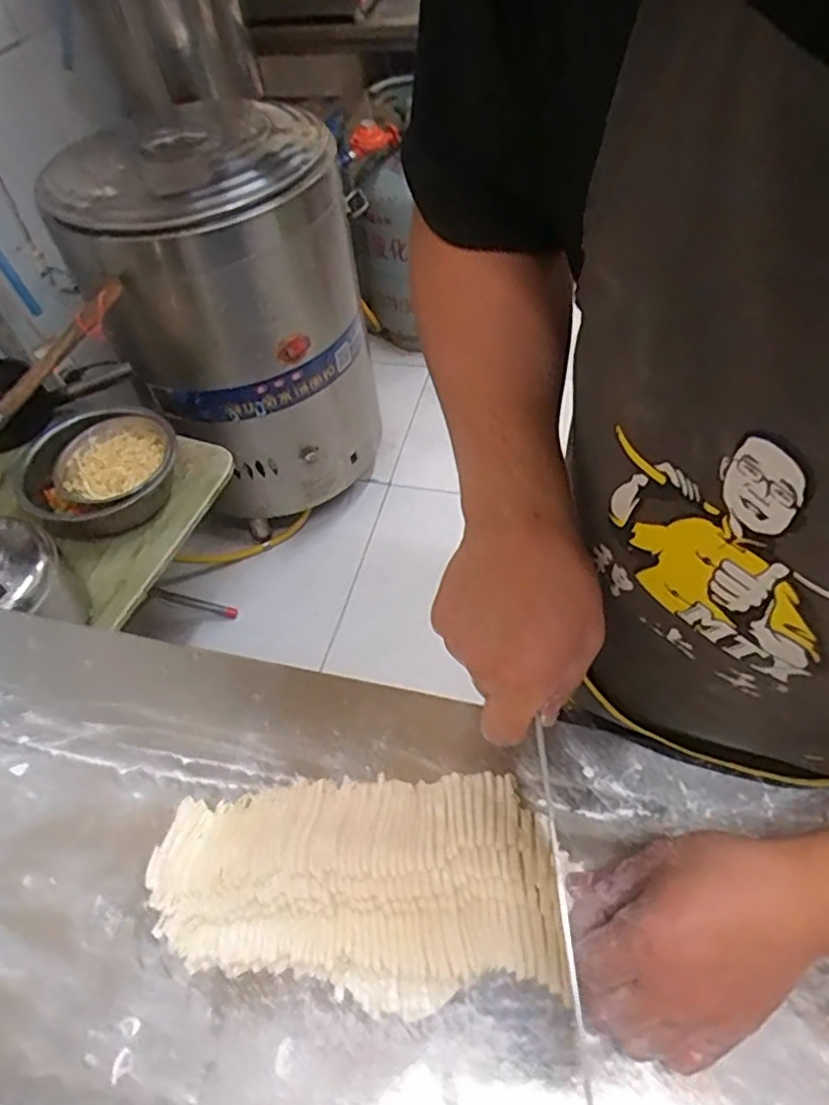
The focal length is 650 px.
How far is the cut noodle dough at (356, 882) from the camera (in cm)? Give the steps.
Edge pixels: (149, 906), (556, 884)
True size ~ 25.2 cm
Apparent size = sqrt((556 - 149)**2 + (906 - 884)**2) = 408 px
Depth = focal length * true size / apparent size = 650 * 25.2 / 408 = 40.1 cm
